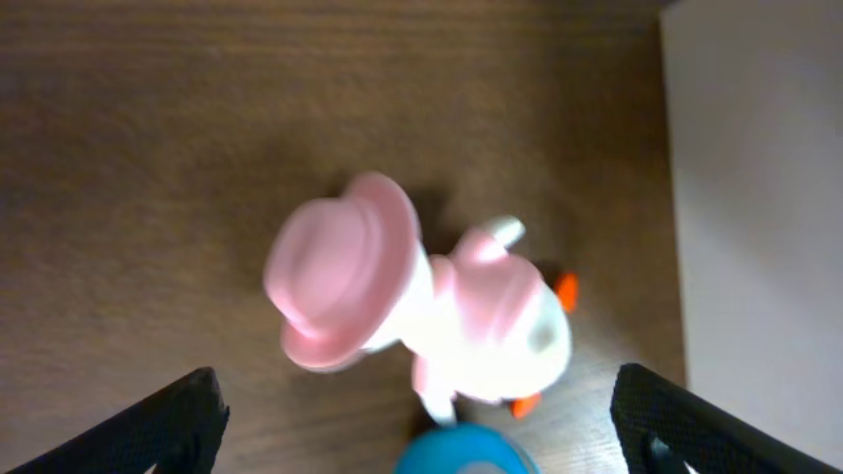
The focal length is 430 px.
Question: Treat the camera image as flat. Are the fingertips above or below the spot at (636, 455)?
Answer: Above

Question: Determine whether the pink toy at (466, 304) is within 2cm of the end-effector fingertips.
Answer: No

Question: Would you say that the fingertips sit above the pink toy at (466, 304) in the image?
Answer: No

